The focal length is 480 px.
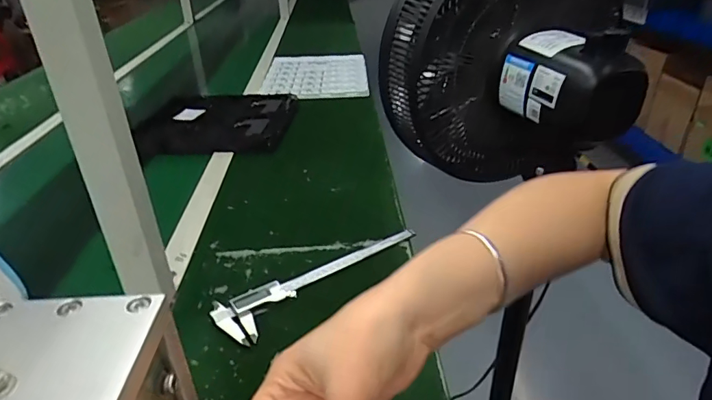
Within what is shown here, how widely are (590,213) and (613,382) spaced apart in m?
1.340

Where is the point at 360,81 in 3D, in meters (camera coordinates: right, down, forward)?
(0.011, -0.321, 1.294)

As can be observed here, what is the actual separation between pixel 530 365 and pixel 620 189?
4.265 feet

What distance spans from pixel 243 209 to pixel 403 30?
0.362 metres

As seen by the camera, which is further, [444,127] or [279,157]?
[279,157]

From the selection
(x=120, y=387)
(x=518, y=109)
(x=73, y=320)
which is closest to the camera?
(x=120, y=387)

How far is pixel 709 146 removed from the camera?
1.802 meters

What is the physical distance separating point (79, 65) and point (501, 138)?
47.1 centimetres

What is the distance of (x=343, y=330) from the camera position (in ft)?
0.850

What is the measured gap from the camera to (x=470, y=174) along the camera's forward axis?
675mm

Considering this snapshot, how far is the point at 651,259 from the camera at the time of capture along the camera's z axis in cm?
31.8

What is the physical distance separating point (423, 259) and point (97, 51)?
34.3 cm

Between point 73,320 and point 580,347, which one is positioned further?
point 580,347

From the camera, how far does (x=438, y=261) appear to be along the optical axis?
0.297 metres

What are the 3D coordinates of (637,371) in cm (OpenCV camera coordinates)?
(82.5, 50.3, 140.3)

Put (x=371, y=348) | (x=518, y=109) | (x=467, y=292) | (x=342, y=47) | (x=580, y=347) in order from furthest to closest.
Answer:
1. (x=342, y=47)
2. (x=580, y=347)
3. (x=518, y=109)
4. (x=467, y=292)
5. (x=371, y=348)

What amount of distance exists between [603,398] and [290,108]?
126.0 centimetres

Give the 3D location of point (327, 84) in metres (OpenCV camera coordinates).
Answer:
(-0.078, -0.311, 1.291)

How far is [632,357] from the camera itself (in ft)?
4.586

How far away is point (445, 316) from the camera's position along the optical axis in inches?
11.03

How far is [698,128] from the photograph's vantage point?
182.8 cm

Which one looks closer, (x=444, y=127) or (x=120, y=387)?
(x=120, y=387)

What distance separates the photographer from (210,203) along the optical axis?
0.745 metres
